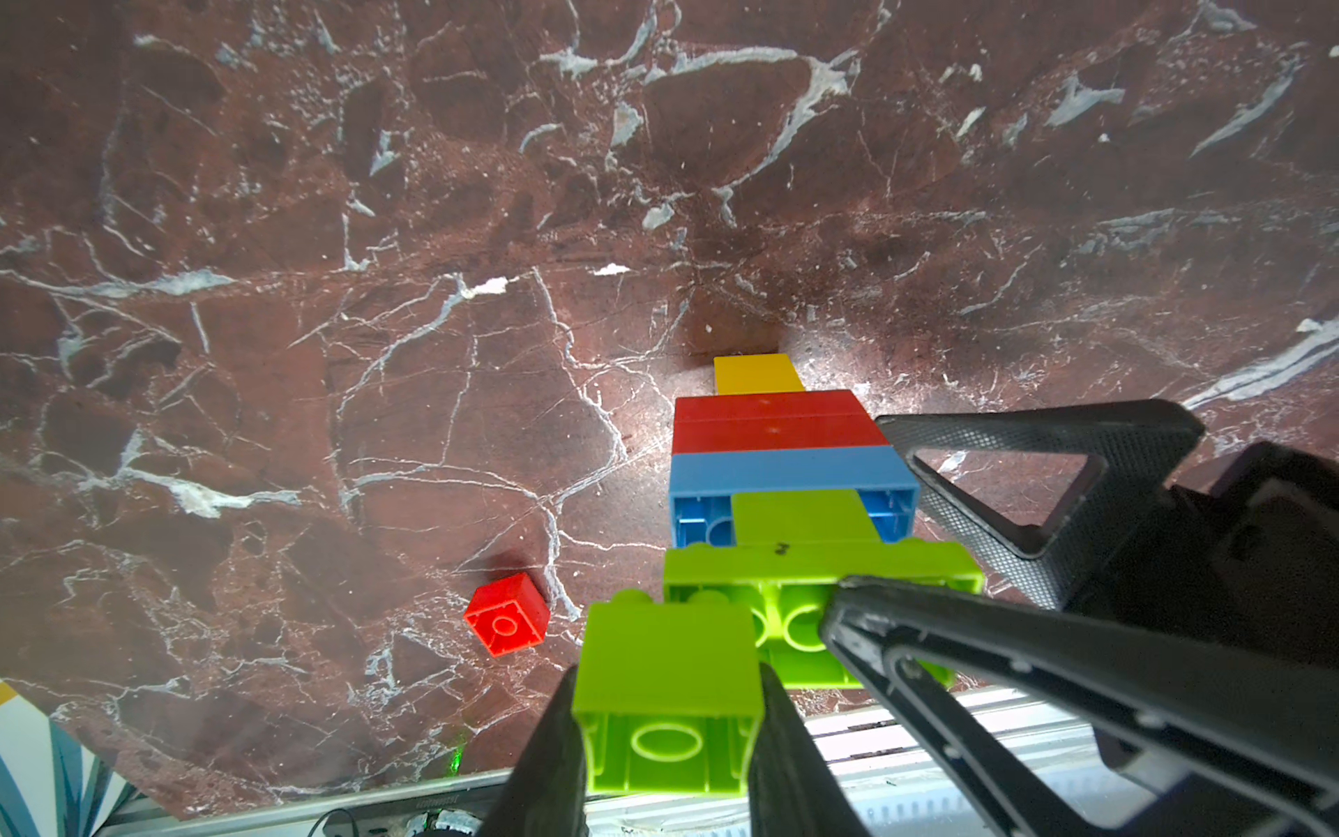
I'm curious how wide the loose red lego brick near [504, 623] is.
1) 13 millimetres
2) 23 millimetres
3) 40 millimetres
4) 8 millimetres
3) 40 millimetres
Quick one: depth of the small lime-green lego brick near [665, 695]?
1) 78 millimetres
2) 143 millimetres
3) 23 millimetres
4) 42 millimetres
1) 78 millimetres
